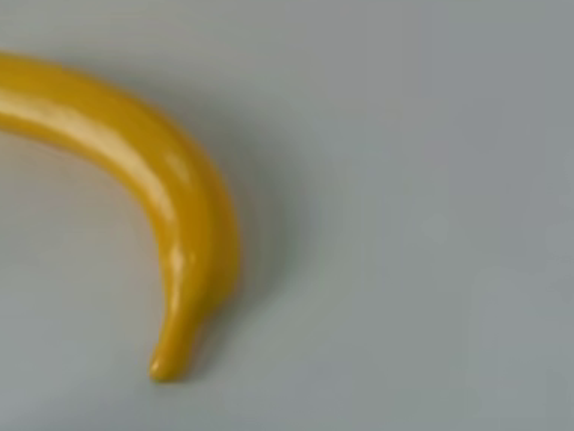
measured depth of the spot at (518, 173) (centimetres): 42
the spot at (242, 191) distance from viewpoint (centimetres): 42
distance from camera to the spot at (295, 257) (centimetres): 41
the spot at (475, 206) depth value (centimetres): 41
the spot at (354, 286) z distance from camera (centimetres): 40
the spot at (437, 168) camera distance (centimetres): 42
